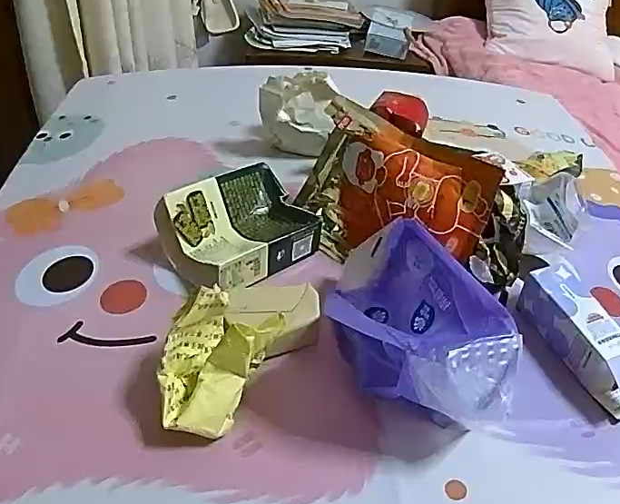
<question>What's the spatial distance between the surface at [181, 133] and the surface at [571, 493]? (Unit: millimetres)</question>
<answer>Roughly 493 mm.</answer>
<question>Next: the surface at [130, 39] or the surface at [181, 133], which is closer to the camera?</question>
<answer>Looks like the surface at [181, 133].</answer>
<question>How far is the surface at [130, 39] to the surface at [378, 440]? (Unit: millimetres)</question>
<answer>I'd say 844 mm.</answer>
